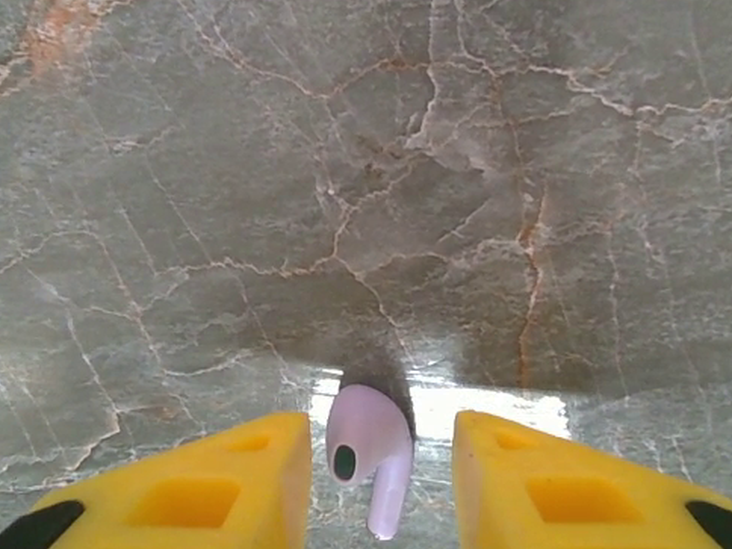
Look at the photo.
How far left or right of the fingertips is the pale lavender earbud near x=368, y=431?
-> 0.2 centimetres left.
